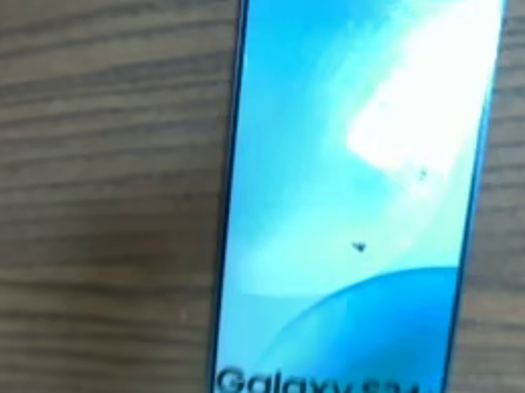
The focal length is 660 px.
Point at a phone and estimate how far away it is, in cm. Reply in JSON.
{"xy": [371, 17], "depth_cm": 18.7}
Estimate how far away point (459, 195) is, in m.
0.198
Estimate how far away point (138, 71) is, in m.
0.194
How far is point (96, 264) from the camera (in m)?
0.203
